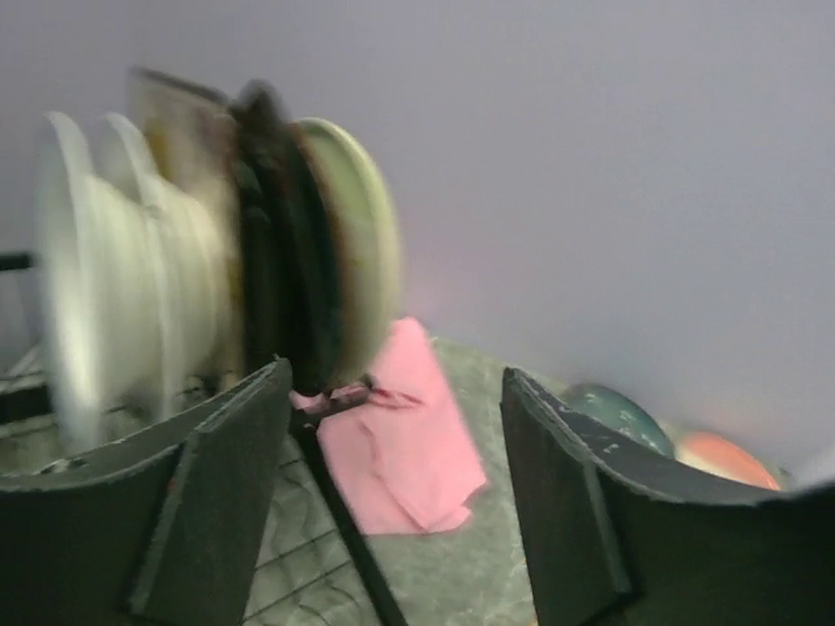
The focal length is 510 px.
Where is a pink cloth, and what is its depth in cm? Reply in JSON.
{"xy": [401, 455], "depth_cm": 63.2}
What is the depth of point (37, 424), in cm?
52.0
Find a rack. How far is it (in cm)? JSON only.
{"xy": [329, 540], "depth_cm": 55.0}
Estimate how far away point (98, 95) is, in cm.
58.7
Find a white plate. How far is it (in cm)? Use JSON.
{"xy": [367, 231], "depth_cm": 32.7}
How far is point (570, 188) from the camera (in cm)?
64.0
